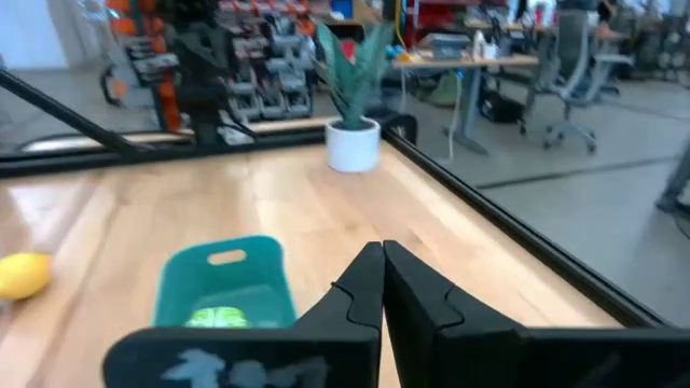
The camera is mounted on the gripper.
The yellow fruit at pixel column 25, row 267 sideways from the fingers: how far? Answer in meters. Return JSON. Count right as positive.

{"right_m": -0.303}

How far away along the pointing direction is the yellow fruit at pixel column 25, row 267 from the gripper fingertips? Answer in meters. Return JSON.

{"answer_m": 0.173}

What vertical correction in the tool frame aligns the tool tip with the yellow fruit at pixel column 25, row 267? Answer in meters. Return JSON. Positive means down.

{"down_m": 0.117}

